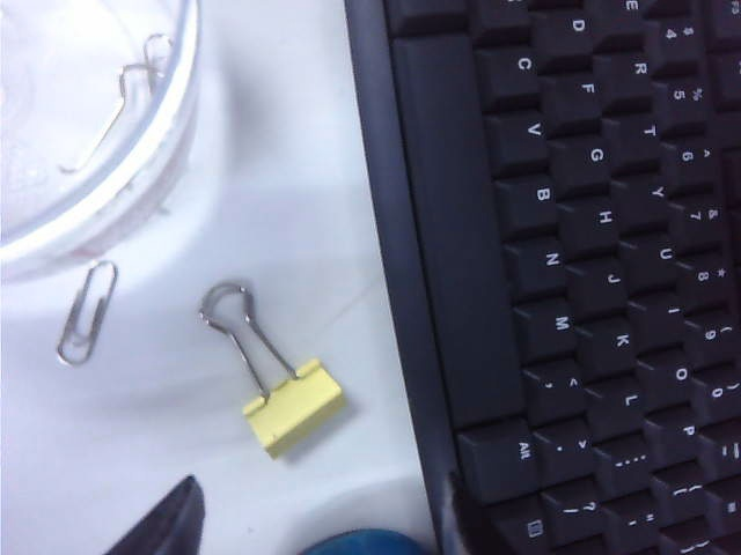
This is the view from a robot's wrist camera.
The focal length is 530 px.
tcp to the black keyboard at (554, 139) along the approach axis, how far The axial distance from the jaws to the black keyboard at (554, 139) is 95 mm.
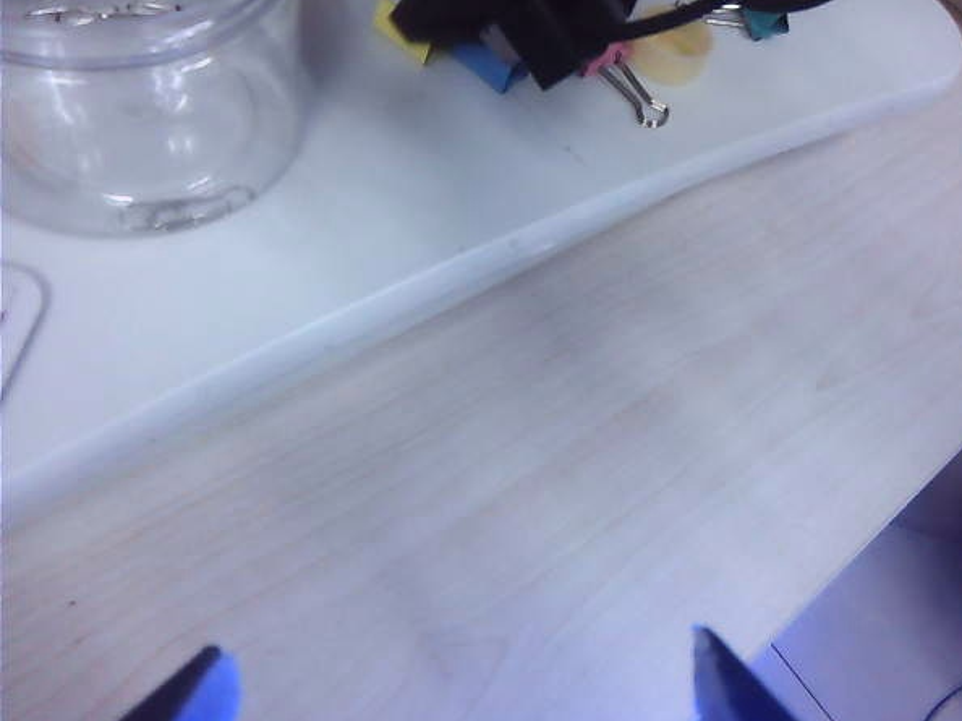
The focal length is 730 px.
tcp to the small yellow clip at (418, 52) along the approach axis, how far The axial distance from the jaws to the small yellow clip at (418, 52) is 223 mm.
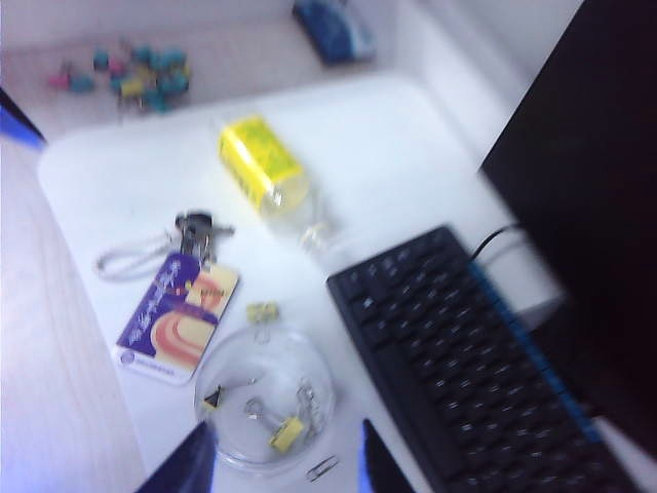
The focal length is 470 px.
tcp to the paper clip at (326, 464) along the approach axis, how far The axial distance from the jaws to the paper clip at (326, 464) is 163 mm.
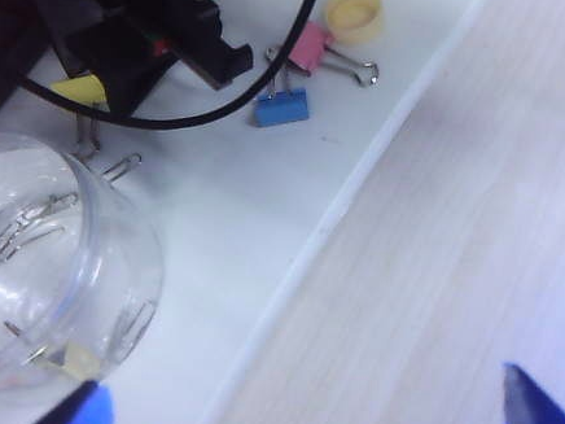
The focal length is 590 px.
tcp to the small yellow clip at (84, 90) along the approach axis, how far The axial distance from the jaws to the small yellow clip at (84, 90) is 208 mm.
